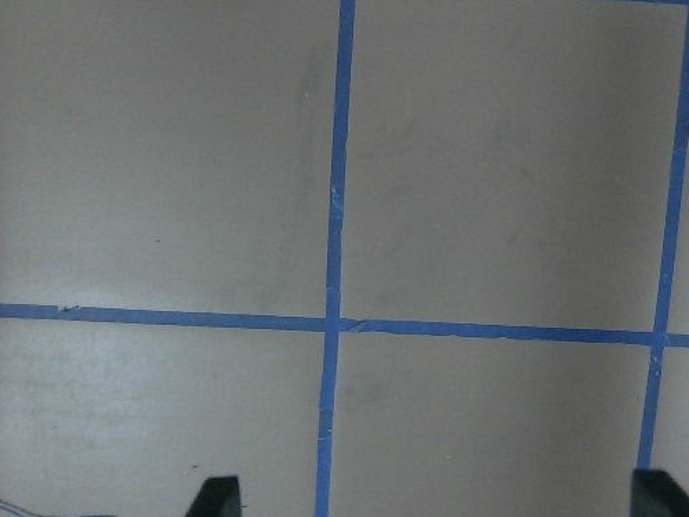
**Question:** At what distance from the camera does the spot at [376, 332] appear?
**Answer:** 45.6 centimetres.

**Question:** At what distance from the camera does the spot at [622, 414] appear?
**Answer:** 46.1 centimetres.

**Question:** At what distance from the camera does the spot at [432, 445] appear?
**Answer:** 46.8 centimetres.

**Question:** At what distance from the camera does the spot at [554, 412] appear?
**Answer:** 46.2 centimetres.

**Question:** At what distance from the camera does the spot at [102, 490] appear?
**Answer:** 47.9 centimetres.

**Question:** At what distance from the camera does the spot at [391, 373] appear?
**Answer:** 46.1 centimetres.

